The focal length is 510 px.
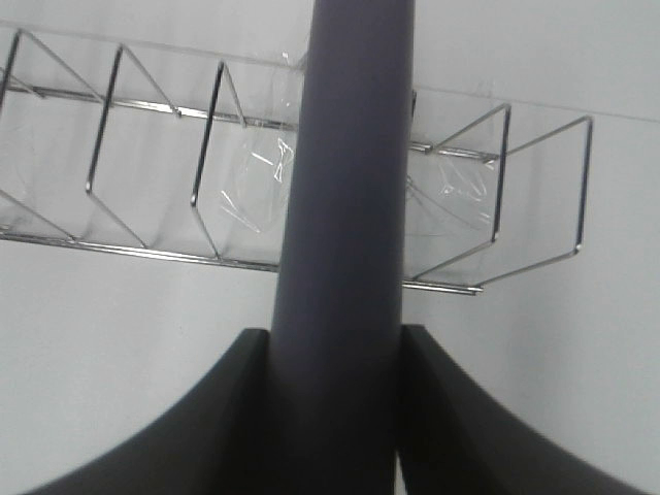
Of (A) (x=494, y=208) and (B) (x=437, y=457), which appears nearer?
(B) (x=437, y=457)

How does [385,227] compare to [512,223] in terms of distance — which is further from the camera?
[512,223]

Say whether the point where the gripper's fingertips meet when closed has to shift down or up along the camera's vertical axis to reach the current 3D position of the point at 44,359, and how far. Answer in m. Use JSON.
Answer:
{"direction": "down", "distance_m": 0.035}

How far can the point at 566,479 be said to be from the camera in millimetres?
63

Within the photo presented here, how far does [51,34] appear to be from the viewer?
11.17 inches

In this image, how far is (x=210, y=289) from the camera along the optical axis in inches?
10.99

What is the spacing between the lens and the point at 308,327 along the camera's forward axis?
0.099m

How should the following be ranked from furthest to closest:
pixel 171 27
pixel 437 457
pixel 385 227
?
pixel 171 27
pixel 385 227
pixel 437 457

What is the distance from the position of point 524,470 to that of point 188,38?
287 mm

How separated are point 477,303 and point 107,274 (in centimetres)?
20.3

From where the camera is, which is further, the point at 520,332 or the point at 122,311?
the point at 520,332

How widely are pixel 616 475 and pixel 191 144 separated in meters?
0.302

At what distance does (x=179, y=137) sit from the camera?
0.942 ft

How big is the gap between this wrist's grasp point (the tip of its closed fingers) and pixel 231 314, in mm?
168

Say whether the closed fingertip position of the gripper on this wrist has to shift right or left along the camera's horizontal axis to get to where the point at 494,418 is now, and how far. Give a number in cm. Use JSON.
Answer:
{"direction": "right", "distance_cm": 2.5}

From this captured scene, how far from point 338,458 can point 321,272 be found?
0.111 feet

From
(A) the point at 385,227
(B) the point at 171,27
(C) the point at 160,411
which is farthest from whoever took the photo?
(B) the point at 171,27

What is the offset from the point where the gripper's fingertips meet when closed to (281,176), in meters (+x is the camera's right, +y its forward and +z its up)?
(-0.028, 0.172, 0.061)

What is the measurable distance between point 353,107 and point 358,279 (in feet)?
0.119

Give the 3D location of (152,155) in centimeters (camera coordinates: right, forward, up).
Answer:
(-9.8, 28.4, 4.1)

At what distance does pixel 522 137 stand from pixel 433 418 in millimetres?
261

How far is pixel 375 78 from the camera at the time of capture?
0.111 m

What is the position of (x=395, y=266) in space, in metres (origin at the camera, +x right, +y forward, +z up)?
(0.013, 0.105, -0.008)

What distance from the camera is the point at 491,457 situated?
0.069 m

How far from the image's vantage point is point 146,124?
285 mm

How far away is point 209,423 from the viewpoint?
7.7 centimetres

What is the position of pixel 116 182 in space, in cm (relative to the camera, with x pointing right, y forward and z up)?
(-11.6, 28.0, 2.6)
